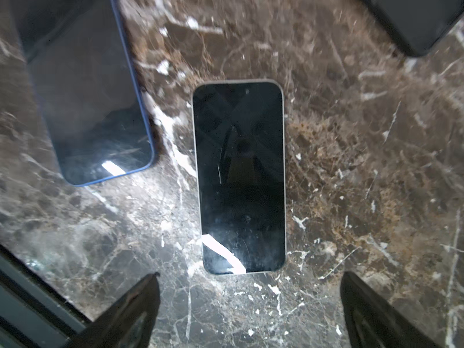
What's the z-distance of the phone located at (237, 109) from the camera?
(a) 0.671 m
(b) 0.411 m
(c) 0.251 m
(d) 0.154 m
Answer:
d
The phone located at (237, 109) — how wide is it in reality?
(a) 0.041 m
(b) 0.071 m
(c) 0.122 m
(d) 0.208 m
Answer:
b
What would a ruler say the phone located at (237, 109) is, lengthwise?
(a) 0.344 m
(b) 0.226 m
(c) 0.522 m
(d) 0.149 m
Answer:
d
